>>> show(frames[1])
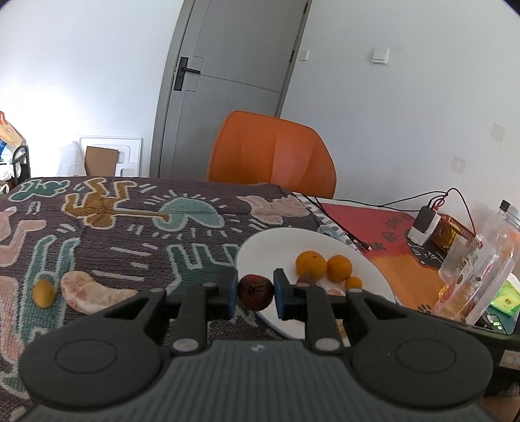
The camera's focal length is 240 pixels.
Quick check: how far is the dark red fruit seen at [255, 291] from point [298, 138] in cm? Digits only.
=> 81.3
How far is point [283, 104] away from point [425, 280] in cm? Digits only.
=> 161.6
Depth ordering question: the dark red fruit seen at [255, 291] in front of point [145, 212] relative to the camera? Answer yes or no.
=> yes
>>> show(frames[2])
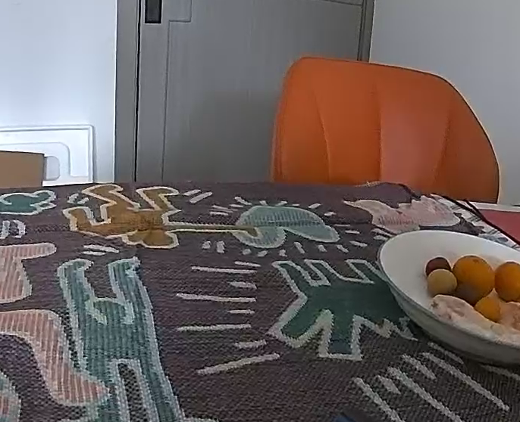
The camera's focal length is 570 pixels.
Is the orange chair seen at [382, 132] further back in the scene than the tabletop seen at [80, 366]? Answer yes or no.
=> yes
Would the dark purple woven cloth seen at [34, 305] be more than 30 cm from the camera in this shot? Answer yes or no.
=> yes
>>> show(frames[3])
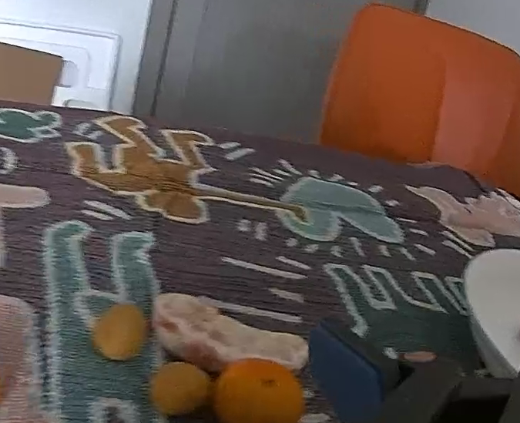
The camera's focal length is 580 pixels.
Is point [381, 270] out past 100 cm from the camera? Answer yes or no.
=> no
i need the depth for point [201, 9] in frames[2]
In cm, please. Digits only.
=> 178.3
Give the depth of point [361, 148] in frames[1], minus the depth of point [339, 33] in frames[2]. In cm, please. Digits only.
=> -90.6
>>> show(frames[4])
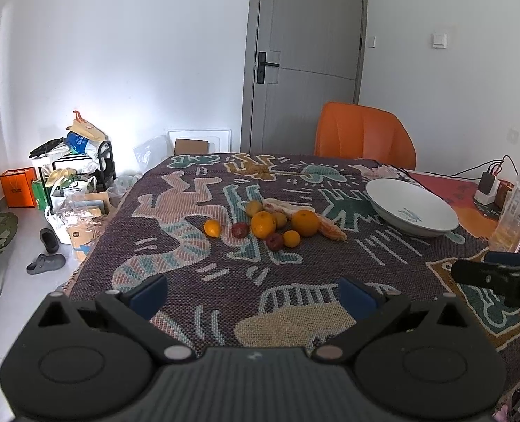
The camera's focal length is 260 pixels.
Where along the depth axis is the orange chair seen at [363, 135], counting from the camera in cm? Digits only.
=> 99.3
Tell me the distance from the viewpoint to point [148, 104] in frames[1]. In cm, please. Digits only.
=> 135.3
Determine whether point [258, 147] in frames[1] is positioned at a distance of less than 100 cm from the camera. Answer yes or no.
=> yes
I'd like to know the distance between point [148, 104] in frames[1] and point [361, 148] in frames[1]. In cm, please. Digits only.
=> 131.5
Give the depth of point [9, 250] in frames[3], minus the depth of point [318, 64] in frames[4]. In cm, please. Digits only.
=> -133.4
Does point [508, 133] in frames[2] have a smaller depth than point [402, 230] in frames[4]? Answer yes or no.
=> no
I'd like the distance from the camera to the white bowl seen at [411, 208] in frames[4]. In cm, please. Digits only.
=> 48.7
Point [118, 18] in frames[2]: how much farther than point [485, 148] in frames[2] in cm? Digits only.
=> 65.7
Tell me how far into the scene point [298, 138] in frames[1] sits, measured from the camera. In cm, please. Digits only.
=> 85.1
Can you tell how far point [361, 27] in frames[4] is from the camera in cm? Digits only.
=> 151.4
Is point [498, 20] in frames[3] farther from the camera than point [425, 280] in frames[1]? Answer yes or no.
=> yes
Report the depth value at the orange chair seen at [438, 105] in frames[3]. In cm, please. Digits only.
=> 92.3
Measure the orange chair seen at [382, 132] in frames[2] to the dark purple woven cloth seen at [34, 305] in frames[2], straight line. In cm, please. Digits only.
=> 81.7
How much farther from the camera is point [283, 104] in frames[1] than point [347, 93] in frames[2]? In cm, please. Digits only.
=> 64.6
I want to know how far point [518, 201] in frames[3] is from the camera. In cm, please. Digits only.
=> 66.5
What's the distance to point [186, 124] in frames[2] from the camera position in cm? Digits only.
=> 190.2
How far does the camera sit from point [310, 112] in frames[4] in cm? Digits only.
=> 183.2
